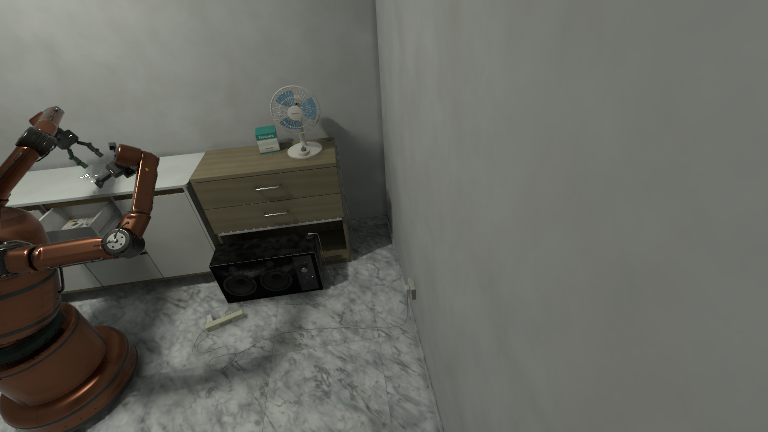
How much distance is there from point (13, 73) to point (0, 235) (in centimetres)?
114.9

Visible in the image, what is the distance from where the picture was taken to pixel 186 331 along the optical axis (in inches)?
79.69

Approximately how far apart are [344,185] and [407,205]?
0.947 metres

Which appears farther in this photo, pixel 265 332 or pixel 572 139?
pixel 265 332

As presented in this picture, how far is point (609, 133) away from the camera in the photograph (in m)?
0.336

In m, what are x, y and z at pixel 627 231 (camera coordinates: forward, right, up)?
(0.329, 0.239, -0.015)

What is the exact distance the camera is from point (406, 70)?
4.135 ft

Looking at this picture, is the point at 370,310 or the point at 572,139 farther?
the point at 370,310

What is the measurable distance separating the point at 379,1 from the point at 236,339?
6.593 feet

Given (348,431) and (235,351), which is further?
(235,351)

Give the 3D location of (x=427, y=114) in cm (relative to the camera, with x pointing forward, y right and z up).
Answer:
(103.7, 13.5, 31.4)

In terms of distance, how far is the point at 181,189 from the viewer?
6.170 feet

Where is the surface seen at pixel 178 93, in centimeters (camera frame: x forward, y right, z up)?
(195.3, -119.8, 71.4)

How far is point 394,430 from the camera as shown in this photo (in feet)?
5.057

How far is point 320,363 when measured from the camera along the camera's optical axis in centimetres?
181.8

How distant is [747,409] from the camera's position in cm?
24.3

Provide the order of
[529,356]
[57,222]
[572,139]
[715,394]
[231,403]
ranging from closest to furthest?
[715,394] → [572,139] → [529,356] → [231,403] → [57,222]

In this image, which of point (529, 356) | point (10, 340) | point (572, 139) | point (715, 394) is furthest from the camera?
point (10, 340)

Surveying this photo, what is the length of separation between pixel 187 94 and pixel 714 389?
236.7 cm

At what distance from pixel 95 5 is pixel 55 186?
100.1 centimetres

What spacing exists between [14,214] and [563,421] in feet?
6.458

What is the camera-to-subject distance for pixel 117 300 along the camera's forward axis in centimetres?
224.6

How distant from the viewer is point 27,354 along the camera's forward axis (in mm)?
1418
